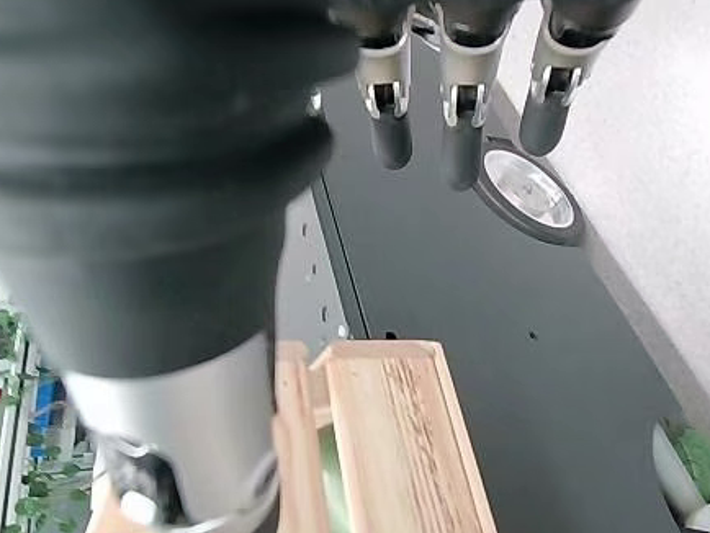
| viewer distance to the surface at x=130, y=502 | 7 centimetres. |
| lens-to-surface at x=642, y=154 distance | 64 centimetres. |
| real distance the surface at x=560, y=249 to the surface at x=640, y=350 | 15 centimetres. |
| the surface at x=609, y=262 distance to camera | 68 centimetres. |
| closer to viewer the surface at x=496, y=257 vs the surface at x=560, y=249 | The surface at x=496, y=257. |
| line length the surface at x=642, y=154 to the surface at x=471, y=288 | 35 centimetres. |
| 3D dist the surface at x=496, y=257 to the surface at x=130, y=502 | 50 centimetres. |
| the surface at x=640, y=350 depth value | 56 centimetres. |
